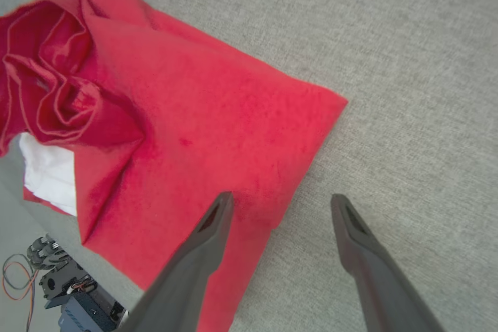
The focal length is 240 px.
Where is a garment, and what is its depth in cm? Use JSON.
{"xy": [113, 103], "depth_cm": 12.5}
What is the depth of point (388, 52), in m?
0.13
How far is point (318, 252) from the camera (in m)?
0.14
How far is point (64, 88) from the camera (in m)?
0.13
